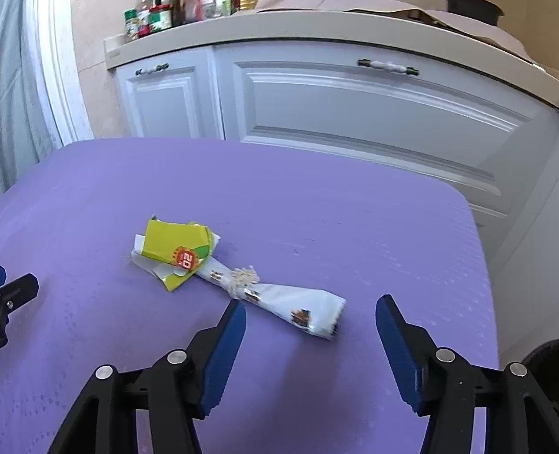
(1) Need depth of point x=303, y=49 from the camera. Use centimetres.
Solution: 45.1 centimetres.
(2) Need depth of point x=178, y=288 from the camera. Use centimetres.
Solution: 16.5 centimetres.
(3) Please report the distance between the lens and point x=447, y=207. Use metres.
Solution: 0.212 metres.
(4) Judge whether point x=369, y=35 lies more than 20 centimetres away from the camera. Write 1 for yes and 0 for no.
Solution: 1
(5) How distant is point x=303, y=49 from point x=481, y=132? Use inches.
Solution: 16.0 inches.
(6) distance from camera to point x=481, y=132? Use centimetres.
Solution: 41.3 centimetres.
